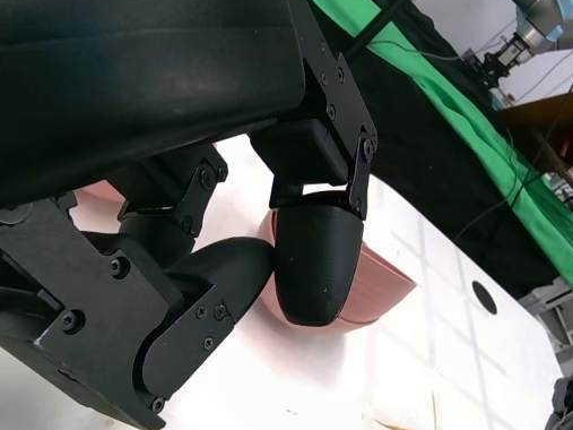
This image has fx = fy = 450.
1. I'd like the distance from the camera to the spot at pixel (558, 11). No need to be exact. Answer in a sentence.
The distance from the camera to the spot at pixel (558, 11) is 1.09m.
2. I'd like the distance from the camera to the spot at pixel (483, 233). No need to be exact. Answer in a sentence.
The distance from the camera to the spot at pixel (483, 233) is 0.94m.
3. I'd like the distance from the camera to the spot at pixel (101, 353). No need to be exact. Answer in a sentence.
The distance from the camera to the spot at pixel (101, 353) is 0.08m.
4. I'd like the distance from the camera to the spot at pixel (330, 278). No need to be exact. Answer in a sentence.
The distance from the camera to the spot at pixel (330, 278) is 0.13m.
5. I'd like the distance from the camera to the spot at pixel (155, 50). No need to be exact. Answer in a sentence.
The distance from the camera to the spot at pixel (155, 50) is 0.07m.
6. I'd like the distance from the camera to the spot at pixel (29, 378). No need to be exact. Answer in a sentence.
The distance from the camera to the spot at pixel (29, 378) is 0.21m.
